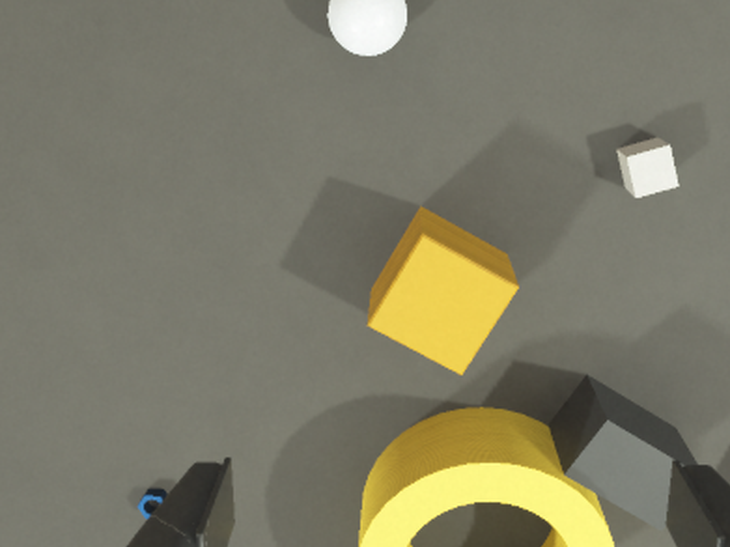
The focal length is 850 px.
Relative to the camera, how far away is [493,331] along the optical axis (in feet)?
1.259

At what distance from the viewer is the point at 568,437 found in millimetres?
372

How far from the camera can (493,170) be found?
0.359 meters

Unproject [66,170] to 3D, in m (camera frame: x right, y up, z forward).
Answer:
(-0.128, 0.044, 0.369)

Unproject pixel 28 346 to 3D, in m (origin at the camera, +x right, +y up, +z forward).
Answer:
(-0.154, -0.033, 0.397)

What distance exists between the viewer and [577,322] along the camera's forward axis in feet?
1.247

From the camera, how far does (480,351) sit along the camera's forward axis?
0.387 meters

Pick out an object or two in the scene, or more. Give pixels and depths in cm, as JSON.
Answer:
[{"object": "cube", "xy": [648, 167], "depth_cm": 33.8}, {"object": "nut", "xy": [152, 495], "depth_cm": 41.3}, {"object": "block", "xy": [441, 292], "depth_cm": 33.2}]

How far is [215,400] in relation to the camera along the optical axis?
40.2 cm

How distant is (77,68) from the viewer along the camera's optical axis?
35.4 cm

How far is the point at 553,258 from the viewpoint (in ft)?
1.217
